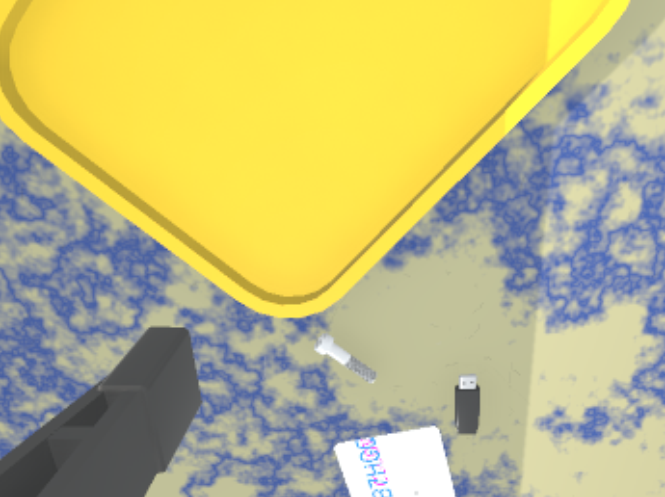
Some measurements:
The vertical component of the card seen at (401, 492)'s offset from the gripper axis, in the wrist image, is 16.1 cm down.
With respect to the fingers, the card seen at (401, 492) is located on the left.
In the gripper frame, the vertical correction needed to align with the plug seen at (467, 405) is 10.1 cm down.
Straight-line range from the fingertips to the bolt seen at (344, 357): 13.8 cm.
